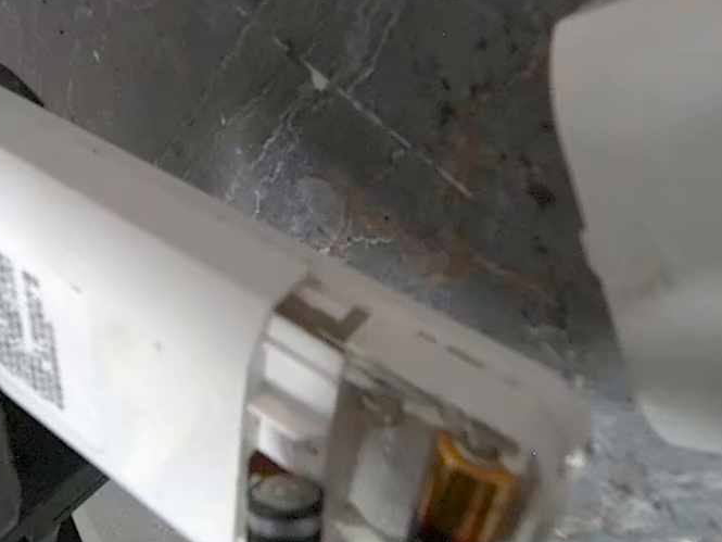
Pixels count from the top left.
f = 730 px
the surface at (295, 527) depth estimate: 8.2 cm
camera-to-surface at (239, 427) distance: 9.2 cm
the surface at (515, 439) distance from lens: 7.9 cm
viewer distance to the surface at (394, 304): 8.8 cm
the surface at (394, 304) ↔ the surface at (671, 35) distance: 4.0 cm
